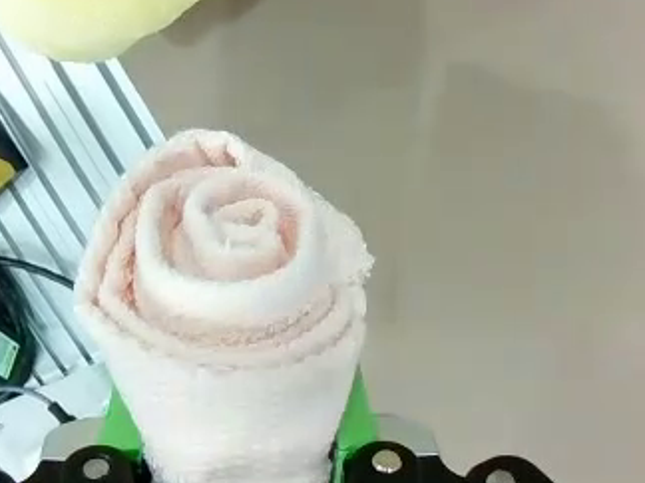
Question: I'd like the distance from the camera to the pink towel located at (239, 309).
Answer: Around 3.9 inches.

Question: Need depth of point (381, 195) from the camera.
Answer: Its depth is about 11.7 inches.

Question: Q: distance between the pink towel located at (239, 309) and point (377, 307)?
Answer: Around 8.6 inches, point to point.

